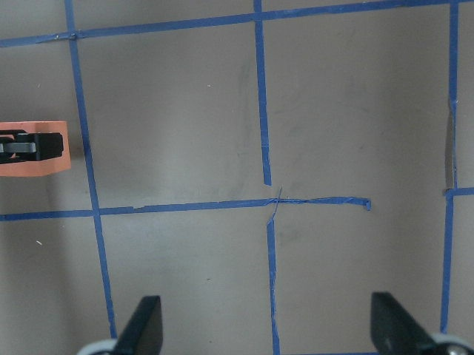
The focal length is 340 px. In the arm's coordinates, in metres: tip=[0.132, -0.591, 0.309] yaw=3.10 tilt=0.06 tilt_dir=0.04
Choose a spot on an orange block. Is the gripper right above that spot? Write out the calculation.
Orange block: pixel (48, 166)
Going straight down, the gripper lands at: (262, 196)
Gap right in the image ≈ -0.252 m
Gap up in the image ≈ 0.052 m
Image right, in the arm's axes = (cos(yaw), sin(yaw)) = (cos(3.10), sin(3.10)) = (-0.999, 0.042)
Image up, in the arm's axes = (-sin(yaw), cos(yaw)) = (-0.042, -0.999)
Move = gap right × image right + gap up × image up = -0.252 × (-0.999, 0.042) + 0.052 × (-0.042, -0.999) = (0.250, -0.063) m
Goal = tip + move = (0.132, -0.591) + (0.250, -0.063) = (0.382, -0.654) m
Distance to move = √(0.250² + (-0.063)²) = 0.258 m
Lined up (within 0.02 m)? 0.258 ≥ 0.02, so no
